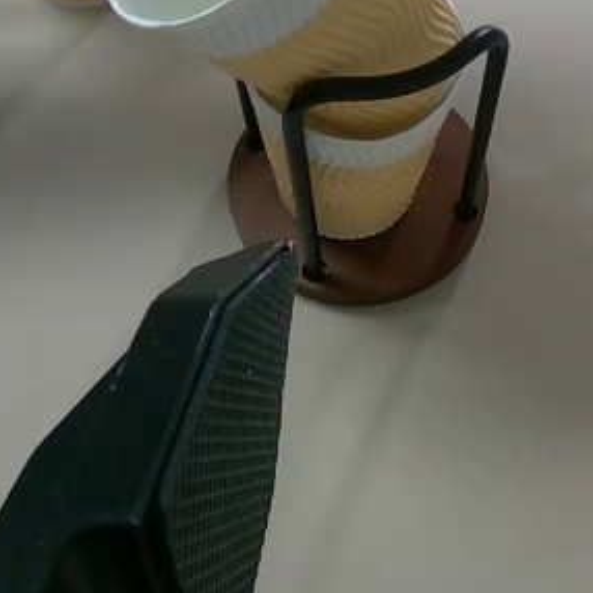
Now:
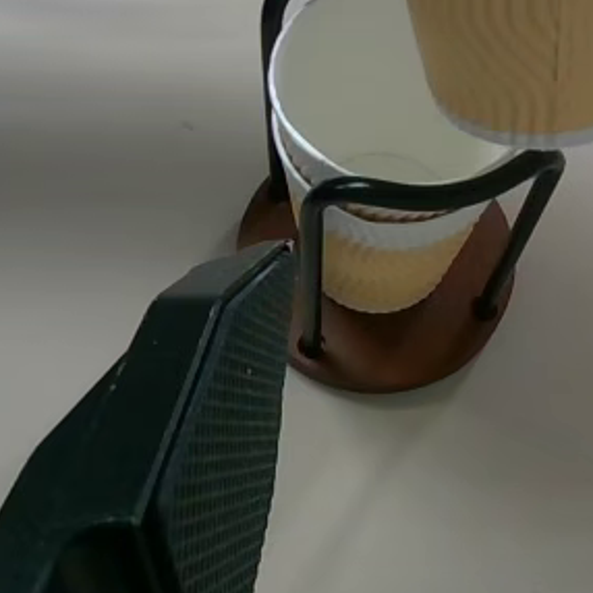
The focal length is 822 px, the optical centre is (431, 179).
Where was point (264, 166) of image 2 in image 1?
[240, 121]
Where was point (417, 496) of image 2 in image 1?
[434, 385]
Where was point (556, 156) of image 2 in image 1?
[498, 34]
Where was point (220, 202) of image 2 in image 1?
[204, 163]
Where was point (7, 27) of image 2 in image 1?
out of view
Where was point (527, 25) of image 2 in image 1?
moved
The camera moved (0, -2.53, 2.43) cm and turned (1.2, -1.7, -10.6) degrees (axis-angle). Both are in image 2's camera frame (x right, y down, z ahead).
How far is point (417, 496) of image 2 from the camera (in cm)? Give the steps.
In image 1: (434, 385)
Lens distortion: small
With the camera's turn undone = (434, 385) rotated by (-1.2, 1.7, 10.6) degrees = (419, 403)
Shift in y = 403 - 496 = -93 px
Pixels from centre = 403 - 179 = 224 px
Depth = (focal length * move down - pixels from centre * move ahead) / shift = (822 * (-2.53) - 224 * 2.43) / (-93) = (-2079.66 - 544.32) / (-93) = -2623.98 / (-93) = 28.2 cm
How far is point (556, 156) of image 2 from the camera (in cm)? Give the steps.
In image 1: (498, 34)
Lens distortion: small
With the camera's turn undone = (498, 34) rotated by (-1.2, 1.7, 10.6) degrees = (546, 68)
Shift in y = 68 - 156 = -88 px
Pixels from centre = 68 - 179 = -111 px
Depth = (focal length * move down - pixels from centre * move ahead) / shift = (822 * (-2.53) - (-111) * 2.43) / (-88) = (-2079.66 - (-269.73)) / (-88) = -1809.93 / (-88) = 20.6 cm
